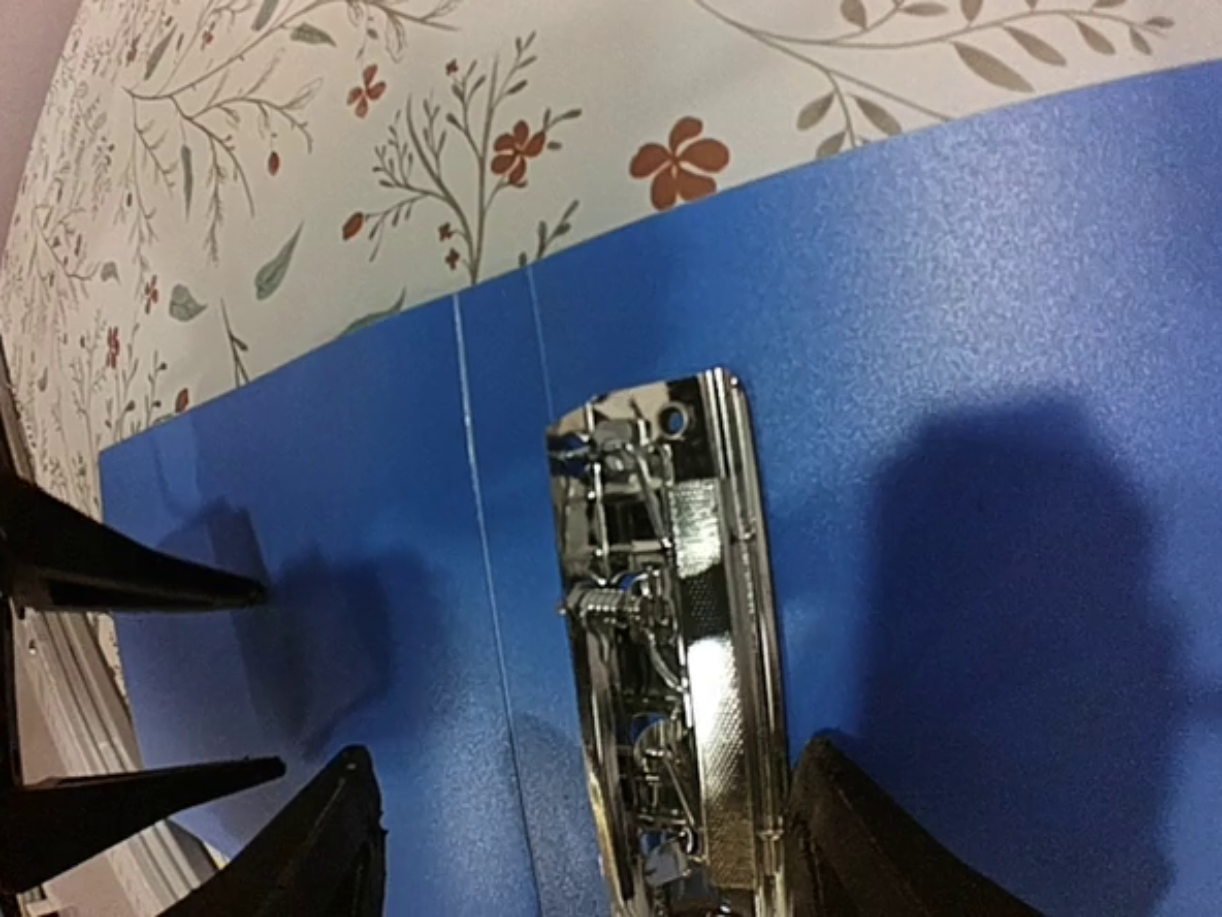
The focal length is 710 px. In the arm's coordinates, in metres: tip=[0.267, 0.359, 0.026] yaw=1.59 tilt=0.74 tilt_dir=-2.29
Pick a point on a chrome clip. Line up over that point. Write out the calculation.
Chrome clip: pixel (667, 608)
Going straight down, the gripper lands at: (629, 751)
Offset right in the picture: about 0.005 m
Offset up in the picture: about 0.025 m
Picture right, in the arm's axes = (cos(yaw), sin(yaw)) = (cos(1.59), sin(1.59)) = (-0.019, 1.000)
Picture up, in the arm's axes = (-sin(yaw), cos(yaw)) = (-1.000, -0.019)
Move = offset right * picture right + offset up * picture up = 0.005 * (-0.019, 1.000) + 0.025 * (-1.000, -0.019) = (-0.025, 0.005) m
Goal = tip + move = (0.267, 0.359) + (-0.025, 0.005) = (0.242, 0.364) m
Distance to move = sqrt((-0.025)^2 + 0.005^2) = 0.025 m
Lined up before moving (within 0.02 m)? 0.025 >= 0.02, so no
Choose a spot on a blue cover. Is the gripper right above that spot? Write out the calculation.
Blue cover: pixel (971, 319)
Going straight down, the gripper lands at: (629, 751)
Offset right in the picture: about 0.050 m
Offset up in the picture: about 0.065 m
Picture right, in the arm's axes = (cos(yaw), sin(yaw)) = (cos(1.59), sin(1.59)) = (-0.019, 1.000)
Picture up, in the arm's axes = (-sin(yaw), cos(yaw)) = (-1.000, -0.019)
Move = offset right * picture right + offset up * picture up = 0.050 * (-0.019, 1.000) + 0.065 * (-1.000, -0.019) = (-0.066, 0.049) m
Goal = tip + move = (0.267, 0.359) + (-0.066, 0.049) = (0.201, 0.408) m
Distance to move = sqrt((-0.066)^2 + 0.049^2) = 0.082 m
Lined up (within 0.02 m)? 0.082 >= 0.02, so no
